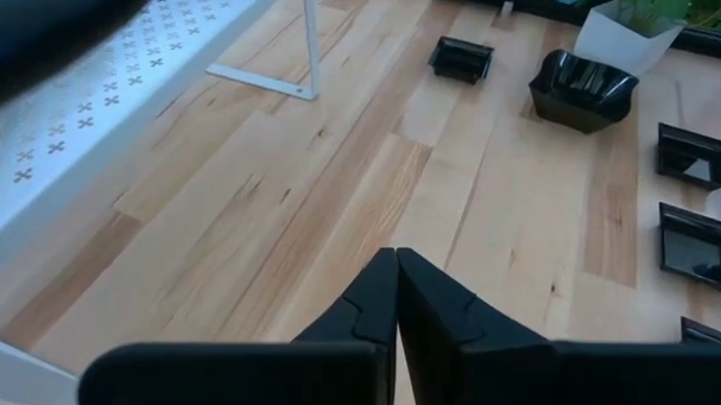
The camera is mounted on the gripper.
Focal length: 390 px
<question>Quick question: does the black plate near [699, 239] need to move left to line up with the motionless gripper?</question>
<answer>yes</answer>
<question>Seen from the wrist camera, is moving the black plate near [699, 239] toward the small black dish near [582, 89] a move to the right or to the left?</question>
<answer>left</answer>
<question>vertically in the picture, does the black plate near [699, 239] go down or up to reach the small black dish near [582, 89]?</question>
<answer>up</answer>
